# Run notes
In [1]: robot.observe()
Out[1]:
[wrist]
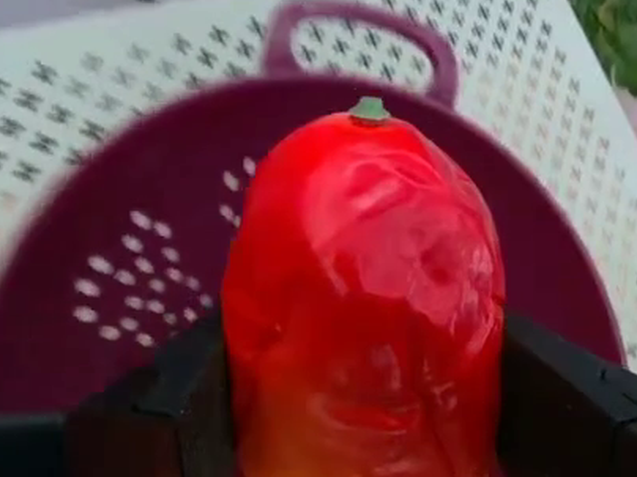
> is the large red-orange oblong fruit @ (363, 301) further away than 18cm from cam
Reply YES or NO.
NO
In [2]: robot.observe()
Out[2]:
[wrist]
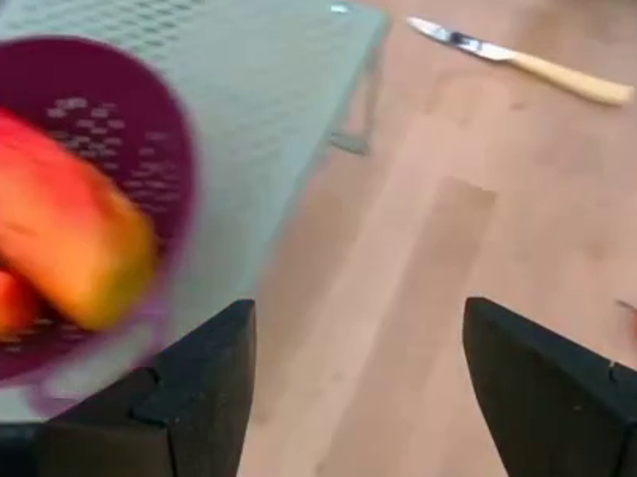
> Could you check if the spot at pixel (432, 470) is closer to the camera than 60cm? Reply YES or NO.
YES
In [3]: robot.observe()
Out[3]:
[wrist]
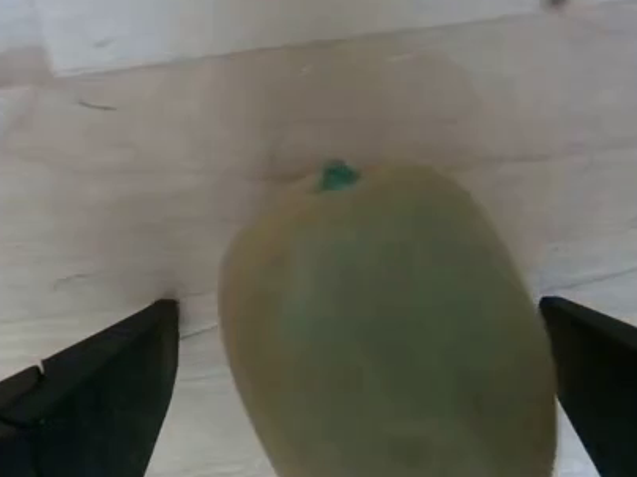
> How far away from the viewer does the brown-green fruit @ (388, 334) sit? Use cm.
It's 9.2cm away.
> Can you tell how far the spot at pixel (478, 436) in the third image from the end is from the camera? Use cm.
It's 8.2cm away.
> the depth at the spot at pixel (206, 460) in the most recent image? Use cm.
Looks like 13.0cm.
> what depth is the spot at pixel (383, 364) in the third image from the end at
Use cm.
It's roughly 7.6cm from the lens.
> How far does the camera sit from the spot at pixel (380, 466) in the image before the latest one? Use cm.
I'd estimate 35.6cm.
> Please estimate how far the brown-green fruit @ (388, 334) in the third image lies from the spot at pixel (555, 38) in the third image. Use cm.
Somewhere around 6.8cm.
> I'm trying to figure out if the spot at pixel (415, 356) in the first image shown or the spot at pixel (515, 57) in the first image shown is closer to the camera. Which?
The spot at pixel (415, 356) in the first image shown is in front.
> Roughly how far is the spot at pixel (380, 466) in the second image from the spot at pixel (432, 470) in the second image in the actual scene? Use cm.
That's roughly 3.6cm.
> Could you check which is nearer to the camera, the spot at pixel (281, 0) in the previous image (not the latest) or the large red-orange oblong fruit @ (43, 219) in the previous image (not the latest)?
The large red-orange oblong fruit @ (43, 219) in the previous image (not the latest) is nearer.
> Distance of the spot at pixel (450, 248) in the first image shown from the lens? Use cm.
7.8cm from the camera.
